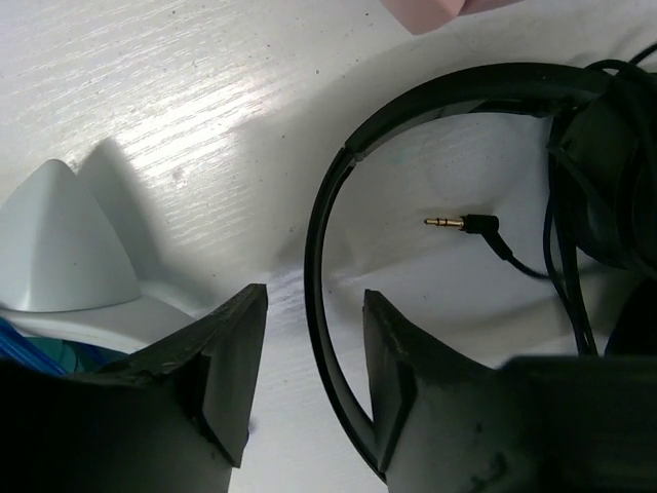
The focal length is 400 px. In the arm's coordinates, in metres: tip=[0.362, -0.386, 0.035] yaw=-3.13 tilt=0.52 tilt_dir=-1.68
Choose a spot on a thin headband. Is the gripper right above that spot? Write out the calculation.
Thin headband: pixel (315, 248)
Where the gripper would land: (312, 295)
Error right in the image ≈ 0.001 m
Error up in the image ≈ 0.022 m
Image right, in the arm's axes = (cos(yaw), sin(yaw)) = (cos(-3.13), sin(-3.13)) = (-1.000, -0.012)
Image up, in the arm's axes = (-sin(yaw), cos(yaw)) = (0.012, -1.000)
Move = error right * image right + error up * image up = 0.001 * (-1.000, -0.012) + 0.022 * (0.012, -1.000) = (-0.001, -0.022) m
Target = tip + move = (0.362, -0.386) + (-0.001, -0.022) = (0.361, -0.408) m
Length of the move = sqrt((-0.001)^2 + (-0.022)^2) = 0.022 m
Lined up (within 0.02 m)? 0.022 >= 0.02, so no
